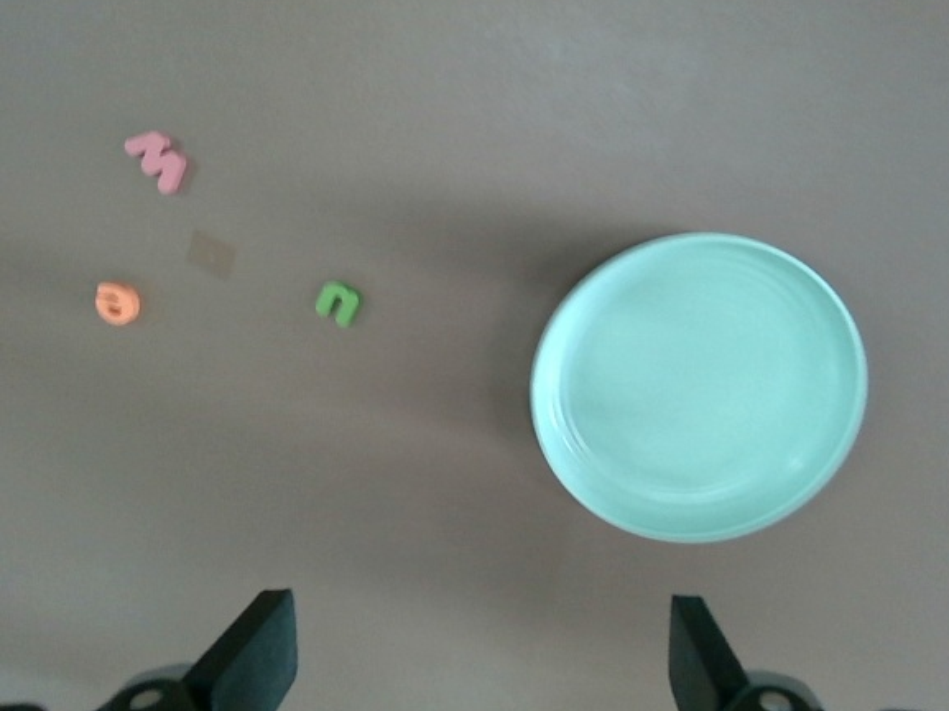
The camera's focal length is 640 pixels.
| the blue plate seen at x=699, y=382 width across | 19.7 centimeters |
| distance from camera to the blue plate seen at x=699, y=382 | 40.1 centimeters |
